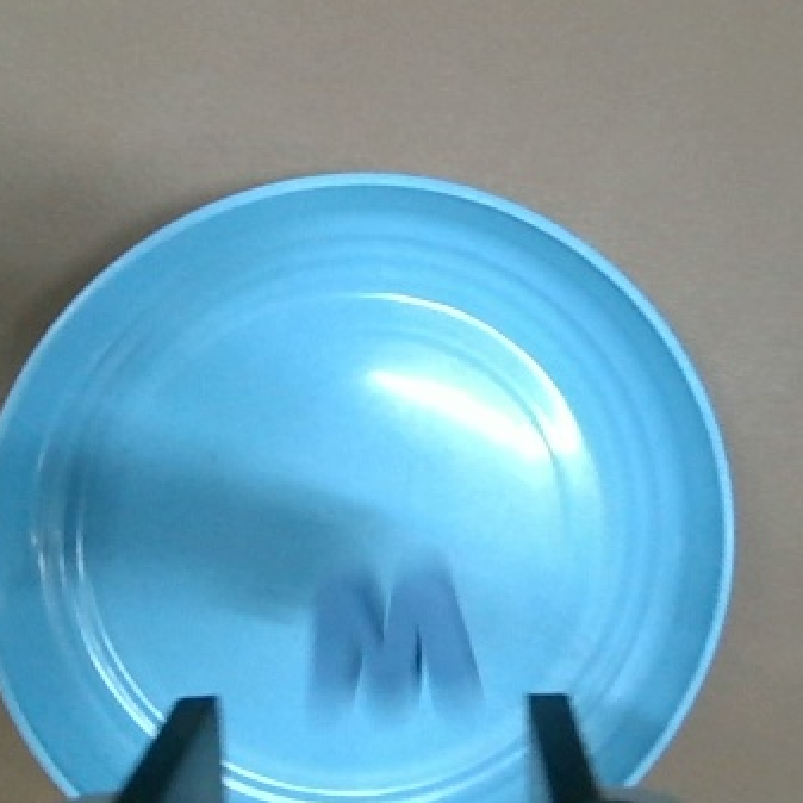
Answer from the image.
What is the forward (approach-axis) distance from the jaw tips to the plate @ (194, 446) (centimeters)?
9

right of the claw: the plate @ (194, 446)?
No.

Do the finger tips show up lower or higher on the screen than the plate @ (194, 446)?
Lower.

